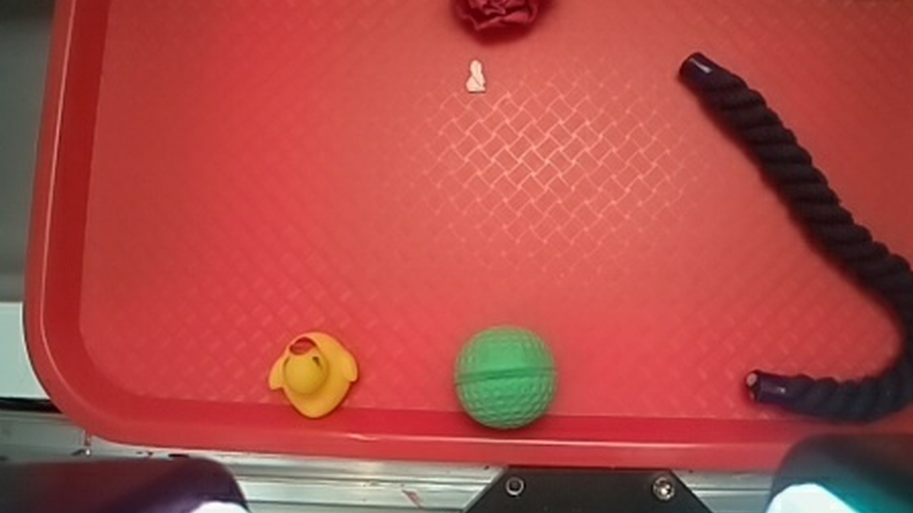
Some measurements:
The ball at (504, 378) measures 39 mm across.
